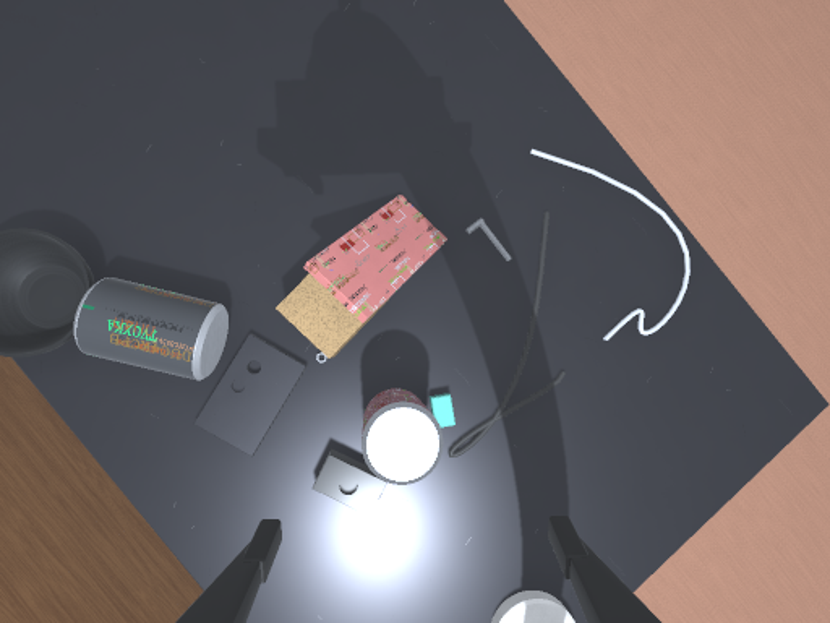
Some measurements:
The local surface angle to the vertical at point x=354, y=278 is 52 degrees.
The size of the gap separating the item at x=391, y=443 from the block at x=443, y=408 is 6 millimetres.
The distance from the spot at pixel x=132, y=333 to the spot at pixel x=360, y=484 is 249 millimetres.
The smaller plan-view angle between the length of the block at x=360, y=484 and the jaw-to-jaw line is 27 degrees.
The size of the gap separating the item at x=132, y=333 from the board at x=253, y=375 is 11 millimetres.
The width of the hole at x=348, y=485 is 18 millimetres.
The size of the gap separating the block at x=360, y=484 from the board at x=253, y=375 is 64 millimetres.
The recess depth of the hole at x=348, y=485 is 6 millimetres.
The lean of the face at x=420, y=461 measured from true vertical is 89 degrees.
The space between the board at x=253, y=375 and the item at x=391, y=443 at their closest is 74 millimetres.
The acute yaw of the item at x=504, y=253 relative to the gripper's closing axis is 53 degrees.
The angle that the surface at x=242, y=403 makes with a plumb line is 90 degrees.
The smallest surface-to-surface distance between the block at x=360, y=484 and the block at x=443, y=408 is 70 millimetres.
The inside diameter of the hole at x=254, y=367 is 14 millimetres.
